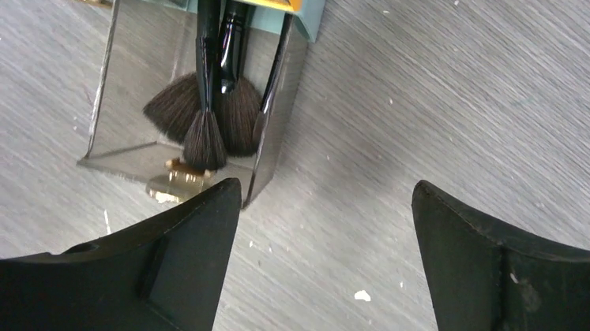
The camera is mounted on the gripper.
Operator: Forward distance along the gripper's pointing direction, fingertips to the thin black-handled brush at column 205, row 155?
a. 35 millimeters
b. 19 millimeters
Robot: a
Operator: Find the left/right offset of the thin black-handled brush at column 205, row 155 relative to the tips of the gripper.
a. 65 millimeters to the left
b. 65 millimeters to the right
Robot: a
